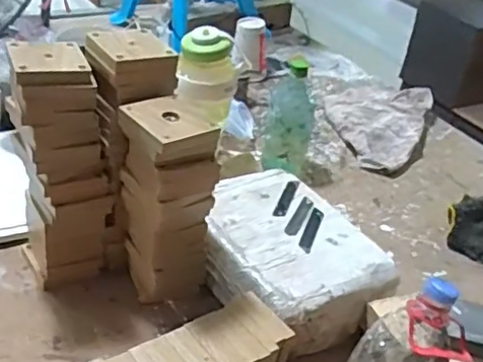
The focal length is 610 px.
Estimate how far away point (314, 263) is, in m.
0.800
